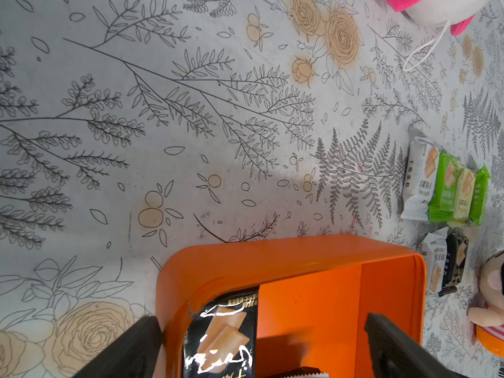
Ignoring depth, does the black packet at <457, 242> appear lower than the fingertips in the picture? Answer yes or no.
No.

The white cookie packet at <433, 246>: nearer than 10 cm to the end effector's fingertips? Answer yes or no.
No.

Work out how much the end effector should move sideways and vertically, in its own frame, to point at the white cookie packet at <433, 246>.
21.4 cm right / 8.4 cm down.

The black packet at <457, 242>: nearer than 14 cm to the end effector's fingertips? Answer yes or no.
No.

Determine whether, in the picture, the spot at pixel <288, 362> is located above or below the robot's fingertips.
Below.

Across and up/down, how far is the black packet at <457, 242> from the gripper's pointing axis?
26.4 cm right / 9.4 cm down.

